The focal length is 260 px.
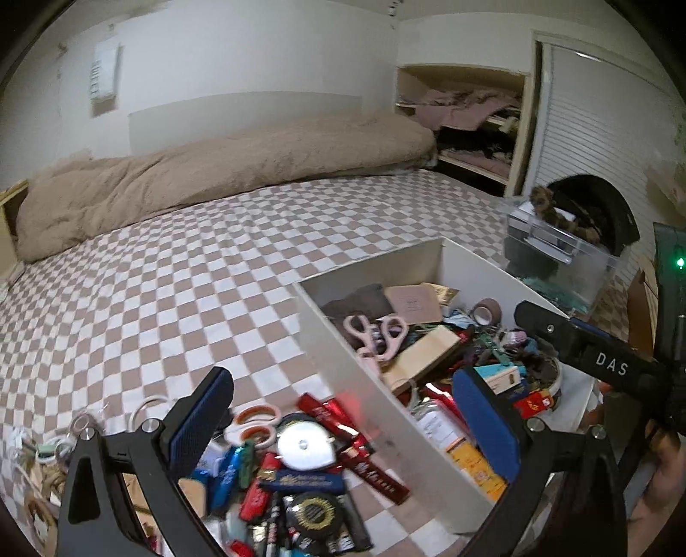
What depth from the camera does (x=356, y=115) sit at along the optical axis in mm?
1171

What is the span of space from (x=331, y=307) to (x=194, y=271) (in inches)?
13.61

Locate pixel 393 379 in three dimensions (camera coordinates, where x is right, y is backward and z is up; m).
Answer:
(0.055, -0.258, -0.088)

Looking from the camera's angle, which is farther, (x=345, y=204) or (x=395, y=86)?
(x=395, y=86)

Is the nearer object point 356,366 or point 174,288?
point 356,366

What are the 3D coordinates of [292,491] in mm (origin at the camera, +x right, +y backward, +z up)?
(-44, -187, -178)

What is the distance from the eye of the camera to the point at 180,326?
14.42 inches

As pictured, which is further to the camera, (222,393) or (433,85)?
(433,85)

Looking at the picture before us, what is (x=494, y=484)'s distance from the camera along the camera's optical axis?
0.155 metres

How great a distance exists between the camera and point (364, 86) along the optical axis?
42.77 inches

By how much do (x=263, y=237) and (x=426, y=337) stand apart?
0.453 meters

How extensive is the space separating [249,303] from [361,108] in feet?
4.224

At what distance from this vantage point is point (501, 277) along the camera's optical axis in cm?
32.6

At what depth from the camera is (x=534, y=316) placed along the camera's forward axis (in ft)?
0.453

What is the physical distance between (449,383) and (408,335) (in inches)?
3.07

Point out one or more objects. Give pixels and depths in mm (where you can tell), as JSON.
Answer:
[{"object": "black round tin", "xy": [315, 516], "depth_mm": 161}, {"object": "clear plastic bin", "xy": [562, 262]}, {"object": "white tape measure", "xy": [305, 446], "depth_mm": 220}, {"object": "white open box", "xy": [339, 339], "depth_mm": 225}, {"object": "beige duvet", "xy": [215, 172], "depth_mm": 760}]

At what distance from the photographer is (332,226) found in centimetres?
65.3

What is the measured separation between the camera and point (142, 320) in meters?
0.365
